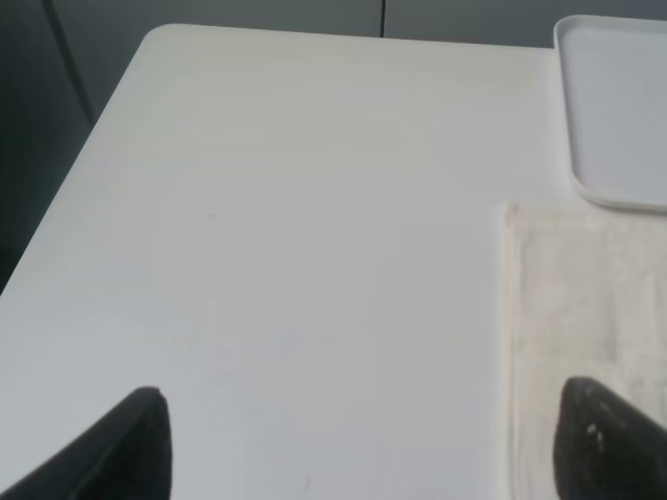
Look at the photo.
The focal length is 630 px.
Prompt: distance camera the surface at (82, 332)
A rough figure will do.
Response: I'd estimate 419 mm.

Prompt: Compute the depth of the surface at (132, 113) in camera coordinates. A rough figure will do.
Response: 566 mm from the camera.

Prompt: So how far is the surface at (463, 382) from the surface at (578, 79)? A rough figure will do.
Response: roughly 356 mm

